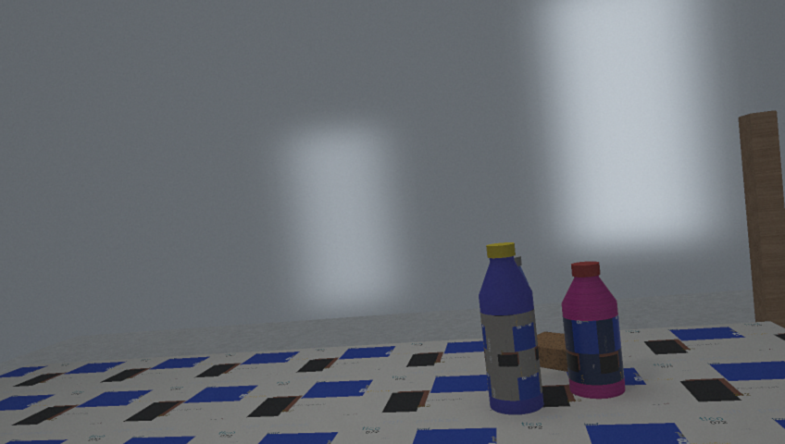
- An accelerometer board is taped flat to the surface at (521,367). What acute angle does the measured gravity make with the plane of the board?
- 0 degrees
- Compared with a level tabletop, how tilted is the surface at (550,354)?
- 90 degrees
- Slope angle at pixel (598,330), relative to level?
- 90 degrees
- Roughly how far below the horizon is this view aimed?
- 2 degrees
